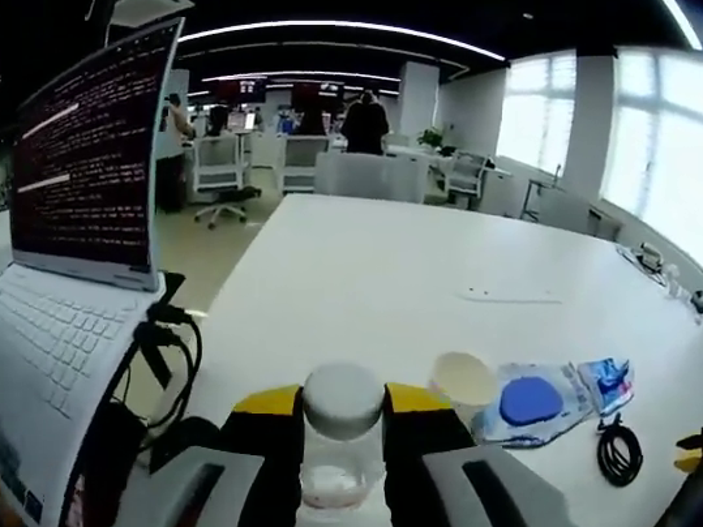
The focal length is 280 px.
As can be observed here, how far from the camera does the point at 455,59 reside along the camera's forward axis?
13.471ft

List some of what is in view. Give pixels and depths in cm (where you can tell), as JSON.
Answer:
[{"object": "blue packet", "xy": [607, 378]}, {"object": "coiled black cable", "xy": [618, 450]}, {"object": "white cup", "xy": [463, 375], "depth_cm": 23.7}, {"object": "white lid", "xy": [343, 398], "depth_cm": 9.6}, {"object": "blue disc", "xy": [531, 403], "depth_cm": 26.7}, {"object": "open white laptop", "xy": [50, 308]}]

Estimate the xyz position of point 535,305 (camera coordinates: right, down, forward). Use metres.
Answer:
(0.391, 0.089, 0.486)

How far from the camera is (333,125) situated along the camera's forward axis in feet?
10.018

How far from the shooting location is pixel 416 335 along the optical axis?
0.396 metres

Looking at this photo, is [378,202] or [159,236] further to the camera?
[159,236]

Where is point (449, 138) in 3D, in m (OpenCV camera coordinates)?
(2.267, -2.861, 5.610)

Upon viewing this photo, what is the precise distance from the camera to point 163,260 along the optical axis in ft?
6.206

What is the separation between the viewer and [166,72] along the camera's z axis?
14.3cm

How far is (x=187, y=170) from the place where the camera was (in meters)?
2.698

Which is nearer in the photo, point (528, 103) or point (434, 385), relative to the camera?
point (434, 385)

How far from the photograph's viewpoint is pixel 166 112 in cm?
216.4

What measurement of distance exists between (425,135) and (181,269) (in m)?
3.276

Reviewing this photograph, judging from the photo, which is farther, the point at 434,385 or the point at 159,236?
the point at 159,236

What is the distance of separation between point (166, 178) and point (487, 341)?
3382 mm

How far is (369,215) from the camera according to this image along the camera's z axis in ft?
2.769

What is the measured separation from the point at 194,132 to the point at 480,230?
297.5 cm

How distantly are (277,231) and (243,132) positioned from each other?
2.866 metres
